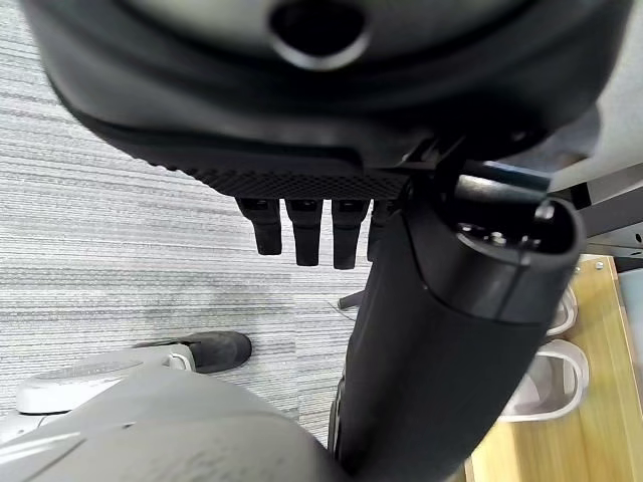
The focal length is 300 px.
Question: What depth would a depth sensor at the camera report for point [477, 409] in metres? Reply in plain English.
Answer: Approximately 0.056 m.

Question: Please report how much more distance separates the camera from point [51, 260] than from point [154, 431]. In metres, please. Reply in plain English.
Answer: Depth difference is 0.378 m.

Question: Looking at this photo, what's the depth of point [136, 421] in metres? Reply in plain English.
Answer: Around 0.103 m.

Question: What's the straight distance from point [548, 441] over to point [282, 269] in metres? Reply in plain English.
Answer: Looks like 0.450 m.

Question: Depth to point [548, 441], please. In metres, please. Reply in plain English.
Answer: Around 0.351 m.

Question: If you stretched a string from point [154, 431] straight to point [477, 409], how long would it be in metres? Reply in plain English.
Answer: About 0.089 m apart.

Question: How far from the camera would you say point [52, 193] is in metres? Reply in plain English.
Answer: Depth: 0.479 m.

Question: camera to point [282, 269] distance pls
In metres, please. Reply in plain English.
Answer: It's 0.571 m away.

